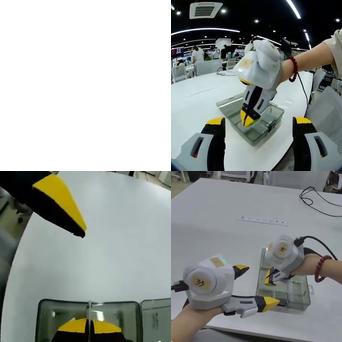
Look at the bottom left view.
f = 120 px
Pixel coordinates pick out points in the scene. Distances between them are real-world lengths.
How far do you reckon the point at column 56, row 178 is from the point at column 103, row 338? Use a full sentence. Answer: Between the point at column 56, row 178 and the point at column 103, row 338, the distance is 11.2 cm.
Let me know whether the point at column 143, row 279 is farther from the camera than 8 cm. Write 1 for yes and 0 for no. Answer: 1
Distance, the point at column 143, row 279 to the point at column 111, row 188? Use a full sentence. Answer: A straight line from the point at column 143, row 279 to the point at column 111, row 188 would be 33.4 cm long.
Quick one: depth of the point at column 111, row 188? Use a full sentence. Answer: The camera sees the point at column 111, row 188 at a depth of 36.6 cm.
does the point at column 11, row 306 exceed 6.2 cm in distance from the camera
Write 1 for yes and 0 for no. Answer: 1
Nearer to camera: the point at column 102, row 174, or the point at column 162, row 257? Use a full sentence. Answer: In the depth comparison of the point at column 102, row 174 and the point at column 162, row 257, the closer one is the point at column 162, row 257.
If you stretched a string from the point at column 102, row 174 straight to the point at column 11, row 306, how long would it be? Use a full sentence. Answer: The real-world distance between the point at column 102, row 174 and the point at column 11, row 306 is approximately 57.9 cm.
